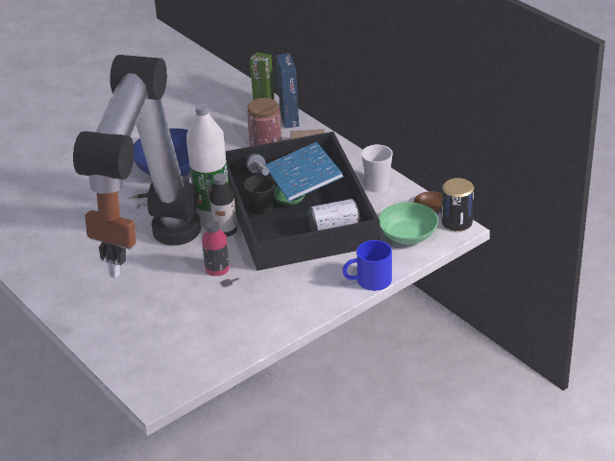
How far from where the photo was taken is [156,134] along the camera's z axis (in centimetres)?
291.4

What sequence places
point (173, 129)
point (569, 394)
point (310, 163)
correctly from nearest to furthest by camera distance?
point (310, 163) → point (173, 129) → point (569, 394)

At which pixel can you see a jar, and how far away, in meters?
(263, 121), 3.387 meters

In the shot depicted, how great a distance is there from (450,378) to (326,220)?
0.913 meters

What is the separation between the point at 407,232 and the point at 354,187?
7.33 inches

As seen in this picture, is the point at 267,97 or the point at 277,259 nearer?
the point at 277,259

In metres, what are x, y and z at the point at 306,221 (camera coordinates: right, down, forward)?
(-0.004, -0.022, 3.201)

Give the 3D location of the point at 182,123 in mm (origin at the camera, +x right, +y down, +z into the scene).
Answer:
(-341, -291, 3579)

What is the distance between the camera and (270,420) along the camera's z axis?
12.160ft

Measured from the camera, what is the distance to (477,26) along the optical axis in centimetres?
338.4

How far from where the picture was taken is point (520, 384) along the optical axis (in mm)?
3775

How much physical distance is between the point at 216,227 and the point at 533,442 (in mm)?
1180

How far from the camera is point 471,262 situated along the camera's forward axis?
3845mm

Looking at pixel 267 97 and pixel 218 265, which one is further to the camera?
pixel 267 97

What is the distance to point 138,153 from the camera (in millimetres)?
3408

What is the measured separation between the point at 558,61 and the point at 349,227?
666 millimetres

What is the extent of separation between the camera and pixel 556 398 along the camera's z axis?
12.226 feet

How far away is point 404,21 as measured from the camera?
3620 millimetres
